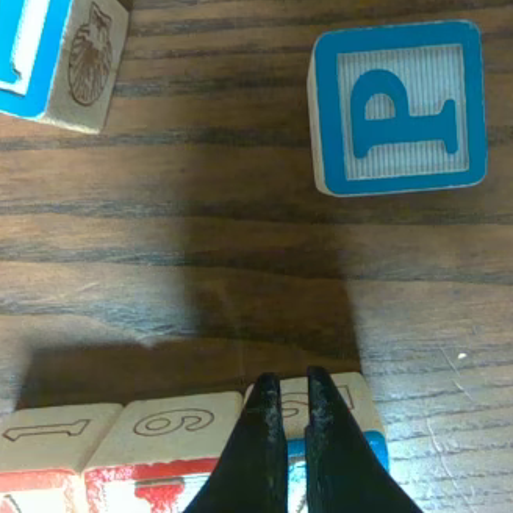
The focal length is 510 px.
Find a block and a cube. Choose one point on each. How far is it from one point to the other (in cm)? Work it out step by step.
Block: pixel (11, 25), depth ≈ 9.1 cm
Cube: pixel (398, 111), depth ≈ 9.1 cm
Gap across the image ≈ 7.1 cm
Depth gap = 9.1 − 9.1 = 0.0 cm
Straight-line distance = √(gap across the image² + depth gap²) = √(7.1² + 0.0²) = 7.1 cm
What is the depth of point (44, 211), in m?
0.12
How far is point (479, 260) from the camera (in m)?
0.12
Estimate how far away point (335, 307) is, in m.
0.12
